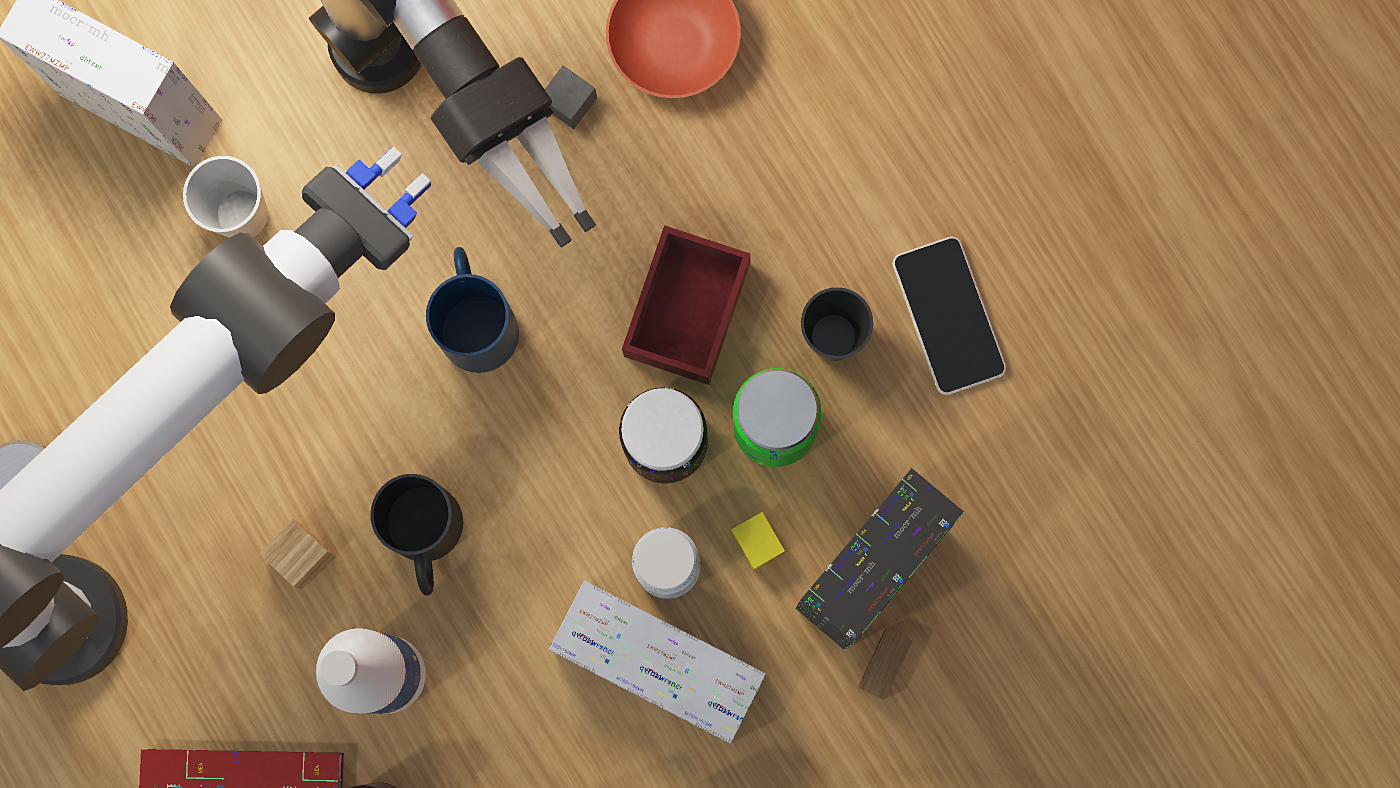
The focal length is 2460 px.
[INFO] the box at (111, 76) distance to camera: 2.25 m
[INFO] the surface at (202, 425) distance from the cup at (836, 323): 0.64 m
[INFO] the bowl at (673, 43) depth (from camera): 2.47 m
